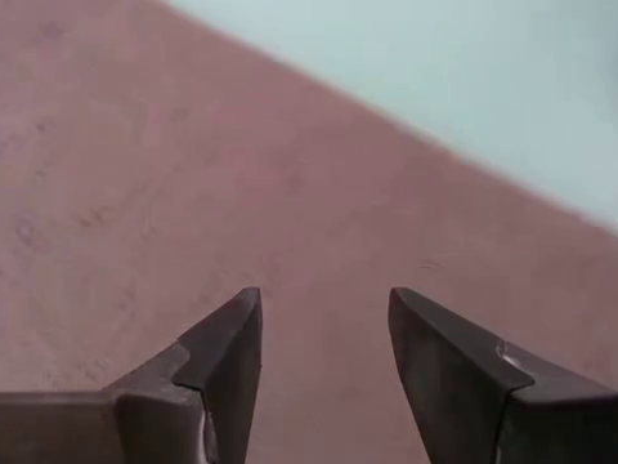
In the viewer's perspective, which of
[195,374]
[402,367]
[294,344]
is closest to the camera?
[195,374]

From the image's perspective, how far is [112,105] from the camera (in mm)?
230

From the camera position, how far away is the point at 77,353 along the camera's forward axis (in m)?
0.19

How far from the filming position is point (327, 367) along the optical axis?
181mm

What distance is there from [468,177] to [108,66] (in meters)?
0.21

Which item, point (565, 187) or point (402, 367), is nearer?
point (402, 367)

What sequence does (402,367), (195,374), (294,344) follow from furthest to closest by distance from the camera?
(294,344) > (402,367) > (195,374)

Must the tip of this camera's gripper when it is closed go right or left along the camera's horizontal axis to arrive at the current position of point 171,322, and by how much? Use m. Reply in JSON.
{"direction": "left", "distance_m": 0.068}

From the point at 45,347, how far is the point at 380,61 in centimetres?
22.2

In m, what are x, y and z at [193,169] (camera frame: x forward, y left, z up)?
(0.214, 0.060, 0.032)

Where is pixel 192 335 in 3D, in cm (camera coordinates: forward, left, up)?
(7.6, 2.2, -1.9)

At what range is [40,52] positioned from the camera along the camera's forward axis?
248 mm

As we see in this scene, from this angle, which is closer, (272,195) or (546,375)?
(546,375)

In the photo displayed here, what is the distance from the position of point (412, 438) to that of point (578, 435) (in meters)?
0.14

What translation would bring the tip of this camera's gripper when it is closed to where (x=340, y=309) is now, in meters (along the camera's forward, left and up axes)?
(0.078, -0.010, -0.015)

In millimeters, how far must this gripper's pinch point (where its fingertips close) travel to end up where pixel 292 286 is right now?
83

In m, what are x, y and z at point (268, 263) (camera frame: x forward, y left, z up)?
(0.196, 0.019, -0.015)

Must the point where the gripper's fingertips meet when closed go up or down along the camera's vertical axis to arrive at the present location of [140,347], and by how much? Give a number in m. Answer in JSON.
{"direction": "down", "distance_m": 0.033}

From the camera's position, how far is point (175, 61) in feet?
0.78

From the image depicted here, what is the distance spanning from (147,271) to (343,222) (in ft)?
0.32

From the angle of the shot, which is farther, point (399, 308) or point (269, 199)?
point (269, 199)

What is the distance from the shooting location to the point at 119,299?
0.636 feet

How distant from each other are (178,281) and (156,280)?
0.01 metres

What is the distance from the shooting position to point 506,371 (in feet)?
0.21

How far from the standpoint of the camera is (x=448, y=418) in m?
0.08

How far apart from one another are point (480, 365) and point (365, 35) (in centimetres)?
21.1

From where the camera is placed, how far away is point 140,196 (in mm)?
210
